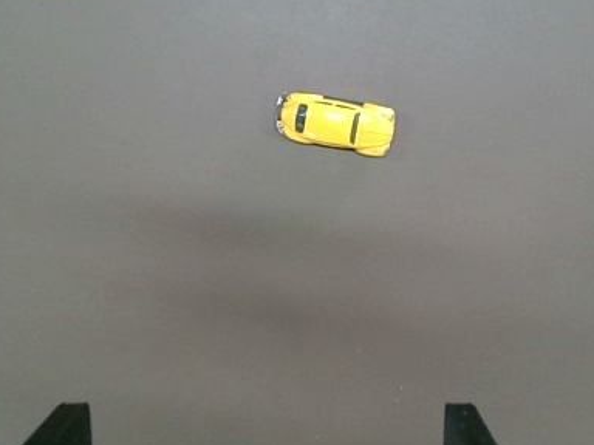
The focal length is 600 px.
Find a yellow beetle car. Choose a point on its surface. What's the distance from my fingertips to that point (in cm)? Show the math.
Where the fingertips would meet: at (270, 415), depth ≈ 16.4 cm
Yellow beetle car: at (308, 119), depth ≈ 54.9 cm
Ahead = object depth - fingertip depth = 54.9 - 16.4 = 38.5 cm
Right of the fingertips ≈ 1.1 cm
Down from the fingertips ≈ -12.6 cm
Distance = √(ahead² + right² + down²) = √(38.5² + 1.1² + (-12.6)²) = 40.5 cm
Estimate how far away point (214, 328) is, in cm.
61.9
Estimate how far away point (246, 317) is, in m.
0.616
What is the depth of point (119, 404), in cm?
63.7
